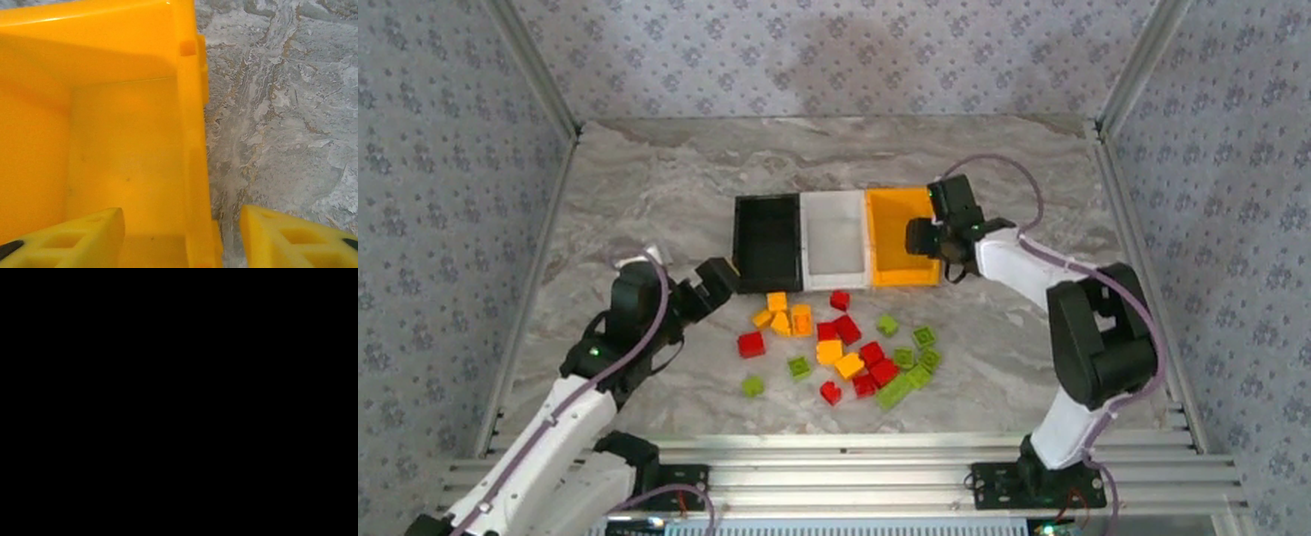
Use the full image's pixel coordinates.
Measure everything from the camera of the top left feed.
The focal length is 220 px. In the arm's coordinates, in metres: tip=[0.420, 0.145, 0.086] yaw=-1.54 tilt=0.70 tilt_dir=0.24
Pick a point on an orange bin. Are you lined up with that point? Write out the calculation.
Orange bin: pixel (129, 140)
Spot straight below the gripper: (182, 216)
Gap right in the image ≈ -0.051 m
Gap up in the image ≈ 0.048 m
Image right, in the arm's axes = (cos(yaw), sin(yaw)) = (cos(-1.54), sin(-1.54)) = (0.031, -1.000)
Image up, in the arm's axes = (-sin(yaw), cos(yaw)) = (1.000, 0.031)
Move = gap right × image right + gap up × image up = -0.051 × (0.031, -1.000) + 0.048 × (1.000, 0.031) = (0.046, 0.052) m
Goal = tip + move = (0.420, 0.145) + (0.046, 0.052) = (0.466, 0.197) m
Distance to move = √(0.046² + 0.052²) = 0.069 m
Lined up (within 0.02 m)? 0.069 ≥ 0.02, so no
